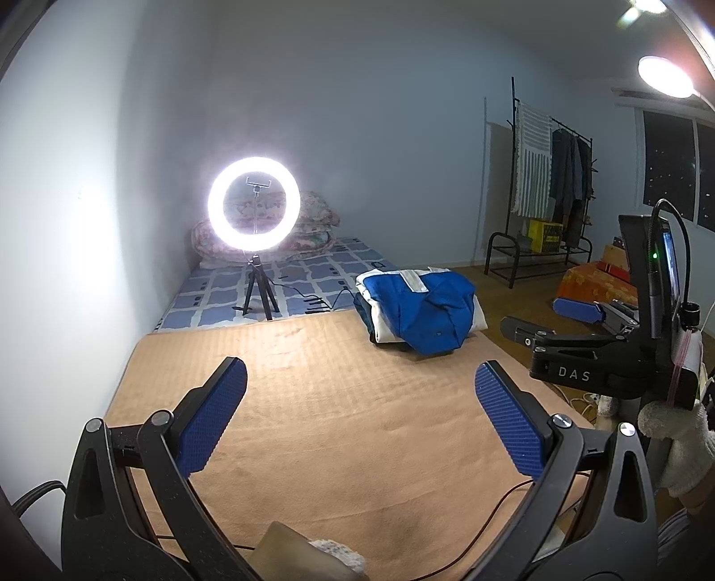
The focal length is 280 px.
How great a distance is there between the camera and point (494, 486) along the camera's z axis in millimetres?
318

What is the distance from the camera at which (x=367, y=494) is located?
326mm

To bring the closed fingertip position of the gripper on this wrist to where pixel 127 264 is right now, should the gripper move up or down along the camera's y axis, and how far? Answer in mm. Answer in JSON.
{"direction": "up", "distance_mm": 87}

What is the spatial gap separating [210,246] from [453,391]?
1054 millimetres

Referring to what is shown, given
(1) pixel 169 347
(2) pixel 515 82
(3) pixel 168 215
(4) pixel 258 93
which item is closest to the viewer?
(1) pixel 169 347

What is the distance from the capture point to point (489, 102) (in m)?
1.71

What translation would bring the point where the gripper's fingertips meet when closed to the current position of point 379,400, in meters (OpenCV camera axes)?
(0.044, 0.187, 0.375)

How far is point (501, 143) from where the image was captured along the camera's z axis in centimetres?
188.8

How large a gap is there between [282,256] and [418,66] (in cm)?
160.6

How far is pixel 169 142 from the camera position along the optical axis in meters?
0.73

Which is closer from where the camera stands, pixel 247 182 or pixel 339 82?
pixel 247 182

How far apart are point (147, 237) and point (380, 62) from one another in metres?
1.68

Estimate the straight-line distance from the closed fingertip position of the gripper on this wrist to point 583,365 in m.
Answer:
0.14

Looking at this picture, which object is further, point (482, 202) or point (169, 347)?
point (482, 202)

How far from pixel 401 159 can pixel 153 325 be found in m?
1.66

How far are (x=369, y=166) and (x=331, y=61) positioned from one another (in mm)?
746

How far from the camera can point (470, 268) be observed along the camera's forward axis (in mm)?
2149

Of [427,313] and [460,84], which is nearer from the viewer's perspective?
[427,313]

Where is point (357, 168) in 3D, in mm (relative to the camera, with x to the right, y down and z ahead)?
(1, -718, 1606)

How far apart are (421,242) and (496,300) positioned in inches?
27.18

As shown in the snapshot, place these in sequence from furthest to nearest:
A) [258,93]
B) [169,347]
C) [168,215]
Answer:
[258,93], [168,215], [169,347]

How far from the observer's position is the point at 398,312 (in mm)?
675

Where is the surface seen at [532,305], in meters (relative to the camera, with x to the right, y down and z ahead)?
(1.145, 0.126, 1.563)

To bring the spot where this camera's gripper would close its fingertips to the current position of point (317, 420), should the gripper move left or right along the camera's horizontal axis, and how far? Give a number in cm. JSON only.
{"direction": "left", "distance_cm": 7.2}

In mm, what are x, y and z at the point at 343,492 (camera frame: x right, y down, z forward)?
(-20, 307, 330)

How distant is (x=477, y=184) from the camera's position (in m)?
1.98

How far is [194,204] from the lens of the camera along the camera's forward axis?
1.11 metres
